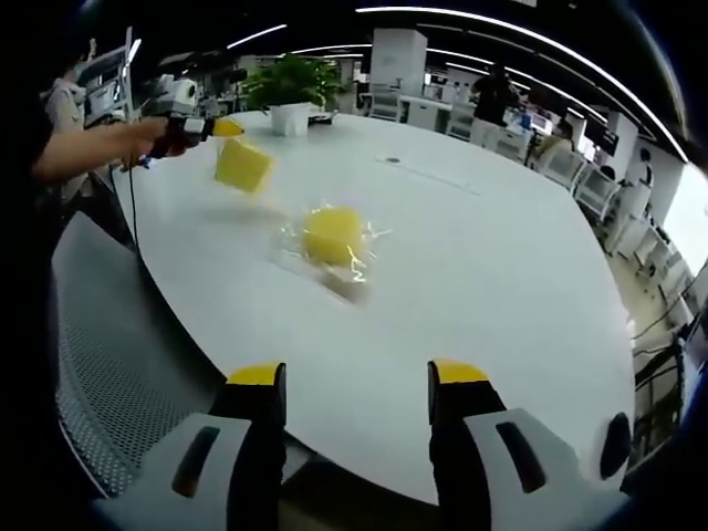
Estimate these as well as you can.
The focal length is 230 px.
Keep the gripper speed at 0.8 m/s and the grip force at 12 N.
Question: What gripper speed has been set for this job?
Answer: The gripper speed is set to 0.8 m/s.

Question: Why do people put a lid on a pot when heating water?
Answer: A lid keeps heat and steam in, so the water boils sooner.

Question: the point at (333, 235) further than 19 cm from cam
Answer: Yes.

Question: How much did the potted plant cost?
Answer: I can't tell what the plant cost from a photo.

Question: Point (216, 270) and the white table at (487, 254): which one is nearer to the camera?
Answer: point (216, 270)

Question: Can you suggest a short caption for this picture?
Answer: Robot gripper over an office table

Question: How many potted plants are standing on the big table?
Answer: One plant

